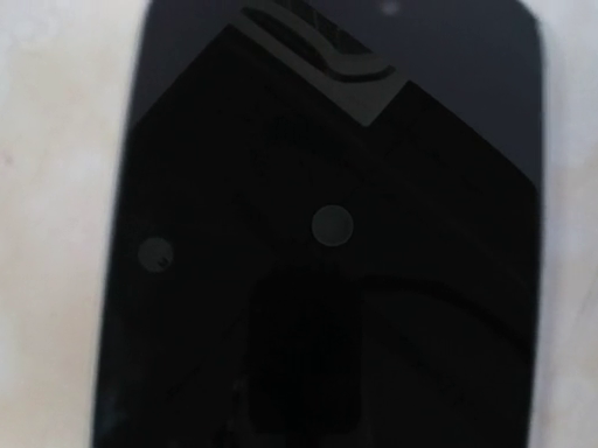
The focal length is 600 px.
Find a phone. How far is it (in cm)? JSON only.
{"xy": [319, 337], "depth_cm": 10.2}
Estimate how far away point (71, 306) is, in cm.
10.1
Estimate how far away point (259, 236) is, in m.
0.104
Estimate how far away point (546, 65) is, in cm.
10.5
